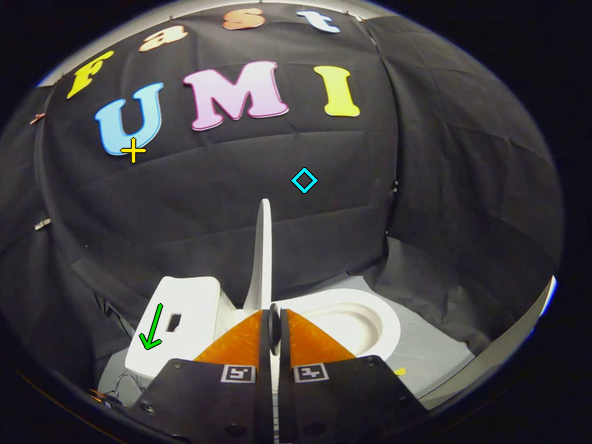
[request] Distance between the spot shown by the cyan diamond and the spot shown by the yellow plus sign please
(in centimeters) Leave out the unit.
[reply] 74.7
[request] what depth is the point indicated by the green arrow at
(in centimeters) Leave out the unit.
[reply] 24.0
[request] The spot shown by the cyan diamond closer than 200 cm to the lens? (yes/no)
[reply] Yes.
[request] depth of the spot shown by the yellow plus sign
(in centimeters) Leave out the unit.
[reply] 54.1
